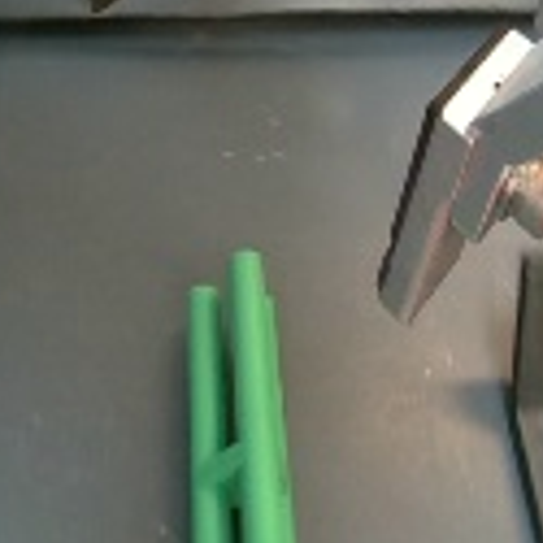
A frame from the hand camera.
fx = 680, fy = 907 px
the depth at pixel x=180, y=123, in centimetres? 28.9 centimetres
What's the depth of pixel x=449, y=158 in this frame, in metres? 0.110 metres
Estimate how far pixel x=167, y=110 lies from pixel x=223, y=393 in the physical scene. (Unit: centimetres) 11.1 centimetres
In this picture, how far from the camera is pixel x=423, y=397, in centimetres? 24.3 centimetres
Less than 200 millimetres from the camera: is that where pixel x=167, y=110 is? no
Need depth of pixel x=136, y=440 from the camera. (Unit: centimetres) 22.7 centimetres
